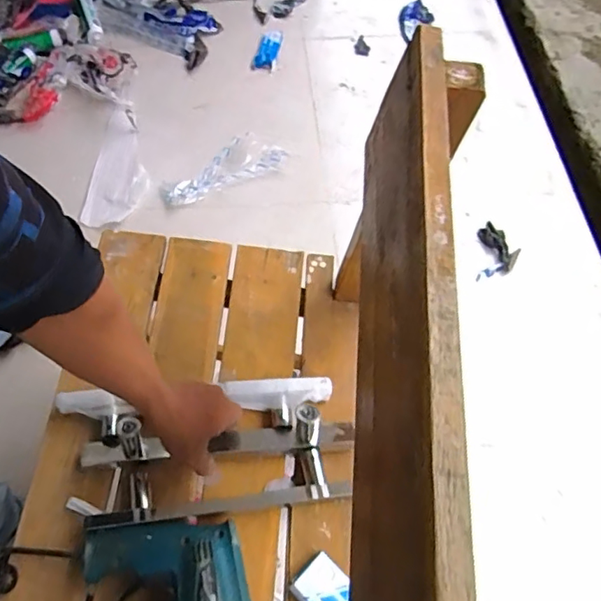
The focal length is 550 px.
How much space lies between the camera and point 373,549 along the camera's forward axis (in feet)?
1.26

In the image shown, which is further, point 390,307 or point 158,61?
point 158,61

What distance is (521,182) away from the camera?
1494 mm

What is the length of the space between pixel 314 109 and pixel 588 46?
978 millimetres

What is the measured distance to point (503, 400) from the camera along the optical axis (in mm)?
1185

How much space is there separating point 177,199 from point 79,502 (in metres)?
0.85

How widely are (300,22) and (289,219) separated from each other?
28.08 inches

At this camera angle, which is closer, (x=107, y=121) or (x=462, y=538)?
(x=462, y=538)

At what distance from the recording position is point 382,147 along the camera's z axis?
0.53 m

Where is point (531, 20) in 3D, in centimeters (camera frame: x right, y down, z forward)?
(70.6, -89.5, 188.0)

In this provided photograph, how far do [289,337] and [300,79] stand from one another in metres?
1.04

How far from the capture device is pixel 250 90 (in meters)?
1.51

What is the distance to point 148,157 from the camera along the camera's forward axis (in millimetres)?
1383

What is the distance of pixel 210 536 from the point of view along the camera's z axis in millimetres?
579

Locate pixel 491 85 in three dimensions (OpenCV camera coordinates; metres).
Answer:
(0.495, -0.586, 1.585)

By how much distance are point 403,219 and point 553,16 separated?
1.88 meters

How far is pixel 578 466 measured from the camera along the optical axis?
3.767ft

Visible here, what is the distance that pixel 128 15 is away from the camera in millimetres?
1545

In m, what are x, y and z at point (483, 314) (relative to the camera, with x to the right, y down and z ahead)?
(0.379, 0.028, 1.269)

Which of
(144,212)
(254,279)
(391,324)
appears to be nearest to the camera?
(391,324)

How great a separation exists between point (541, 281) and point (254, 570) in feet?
3.35

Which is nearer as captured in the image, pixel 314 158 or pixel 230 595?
pixel 230 595

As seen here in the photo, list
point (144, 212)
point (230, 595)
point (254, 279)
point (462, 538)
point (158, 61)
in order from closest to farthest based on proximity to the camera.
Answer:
point (462, 538) → point (230, 595) → point (254, 279) → point (144, 212) → point (158, 61)
